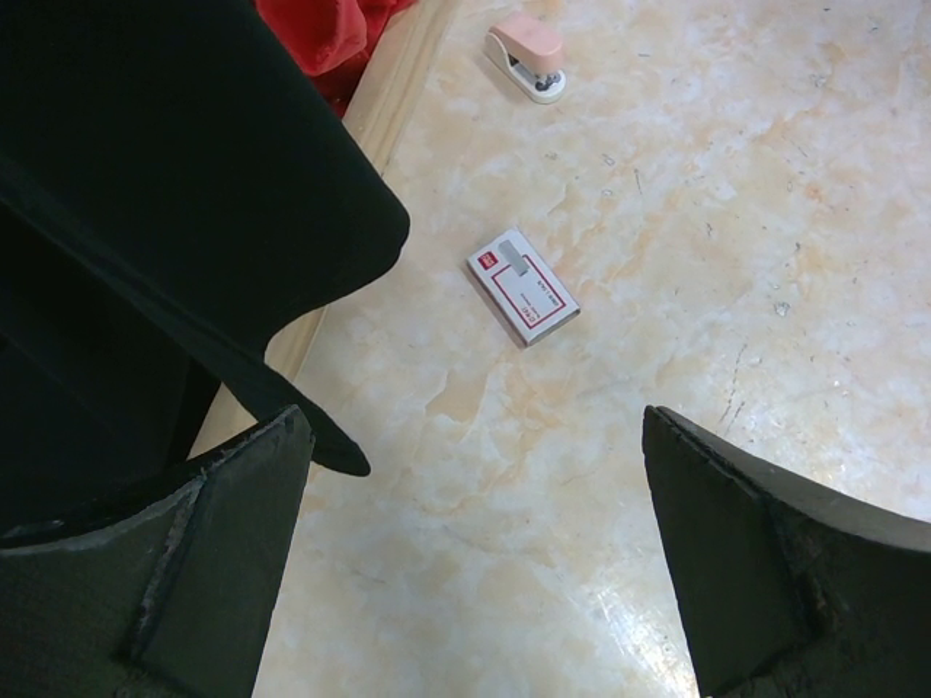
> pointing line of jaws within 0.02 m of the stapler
no
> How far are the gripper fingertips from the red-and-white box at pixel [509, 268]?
0.215 m
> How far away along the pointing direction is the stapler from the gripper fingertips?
0.306 m
